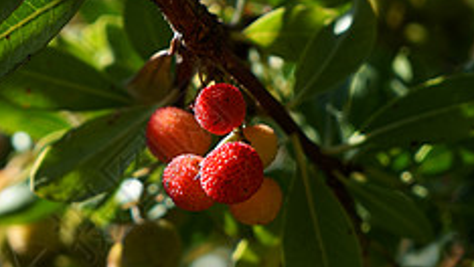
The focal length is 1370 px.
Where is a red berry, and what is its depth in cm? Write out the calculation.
Pixel: (231, 172)
Opposite edges: (205, 193), (256, 154)
Apparent size = √((256 − 205)² + (193 − 154)²) = 64 px
True size ≈ 1.5 cm
Distance from the camera = focal length × true size ÷ apparent size = 1370 × 1.5 ÷ 64 = 32.1 cm
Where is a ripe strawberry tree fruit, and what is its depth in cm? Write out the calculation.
Pixel: (175, 134)
Opposite edges: (146, 126), (209, 142)
Apparent size = √((209 − 146)² + (142 − 126)²) = 65 px
True size ≈ 1.6 cm
Distance from the camera = focal length × true size ÷ apparent size = 1370 × 1.6 ÷ 65 = 33.7 cm
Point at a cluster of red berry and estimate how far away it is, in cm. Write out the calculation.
Pixel: (219, 162)
Opposite edges: (169, 108), (274, 217)
Apparent size = √((274 − 169)² + (217 − 108)²) = 151 px
True size ≈ 3.7 cm
Distance from the camera = focal length × true size ÷ apparent size = 1370 × 3.7 ÷ 151 = 33.6 cm
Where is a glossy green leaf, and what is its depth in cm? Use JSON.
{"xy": [5, 41], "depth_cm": 33.9}
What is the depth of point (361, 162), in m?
0.41
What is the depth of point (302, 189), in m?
0.38
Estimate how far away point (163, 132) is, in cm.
34.9
